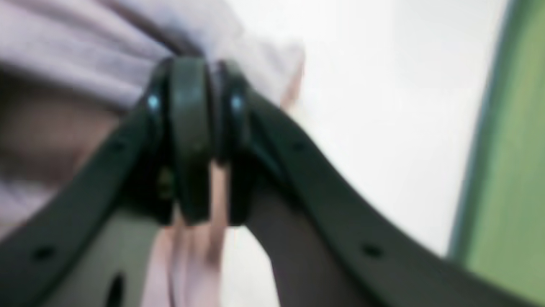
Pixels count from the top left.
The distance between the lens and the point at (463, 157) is 290 millimeters.
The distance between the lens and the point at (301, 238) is 73 millimeters.
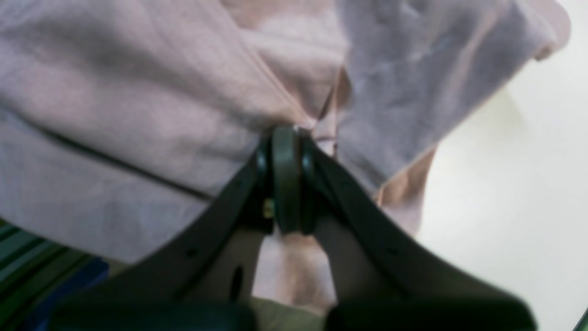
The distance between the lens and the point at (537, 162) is 123 millimeters.
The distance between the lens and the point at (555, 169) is 123 millimeters.
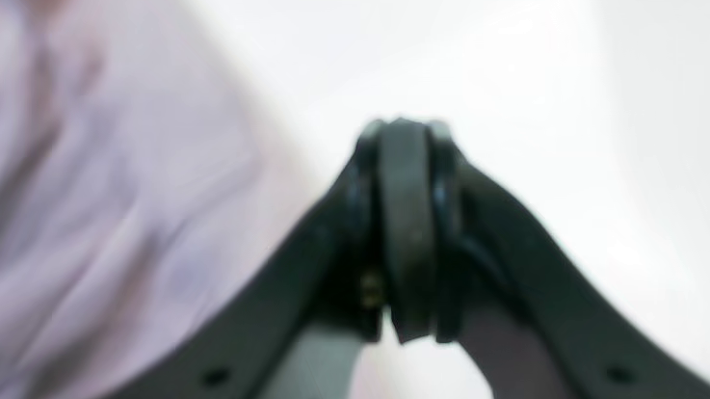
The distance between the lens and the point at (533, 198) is 202 millimeters.
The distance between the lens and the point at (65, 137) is 207 millimeters.
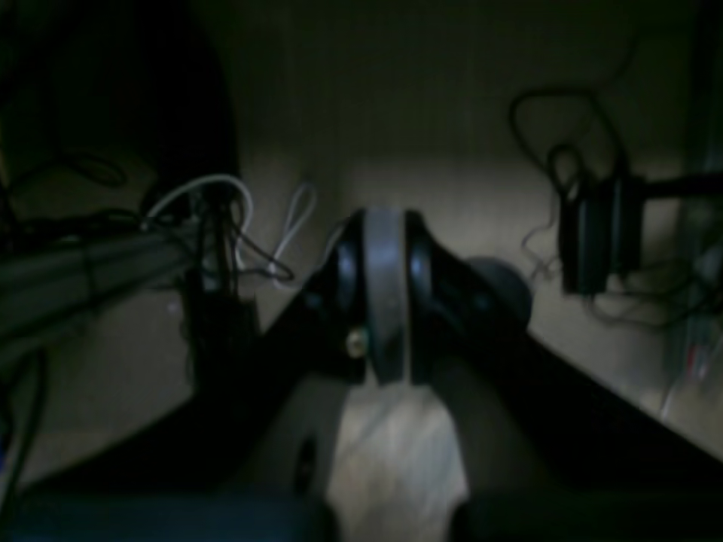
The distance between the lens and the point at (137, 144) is 452 millimeters.
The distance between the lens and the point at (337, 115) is 462 millimeters.
